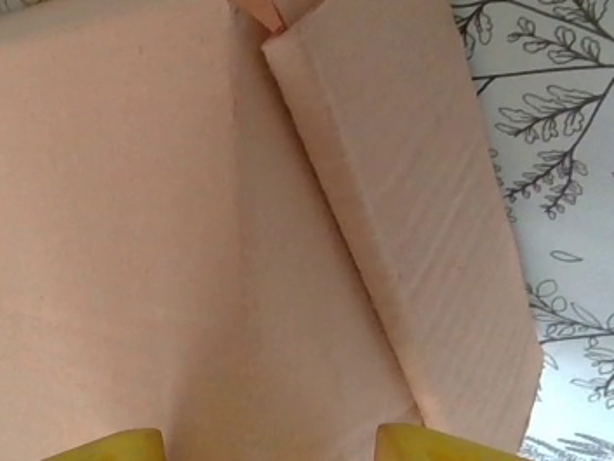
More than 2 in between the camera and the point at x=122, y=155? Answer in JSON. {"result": true}
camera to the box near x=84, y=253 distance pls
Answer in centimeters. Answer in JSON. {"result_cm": 9.7}
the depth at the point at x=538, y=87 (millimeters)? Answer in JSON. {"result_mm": 112}
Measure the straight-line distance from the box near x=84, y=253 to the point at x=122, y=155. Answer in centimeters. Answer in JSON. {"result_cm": 1.8}
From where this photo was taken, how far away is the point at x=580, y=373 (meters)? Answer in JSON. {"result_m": 0.161}
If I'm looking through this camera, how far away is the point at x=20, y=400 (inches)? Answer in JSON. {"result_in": 4.7}
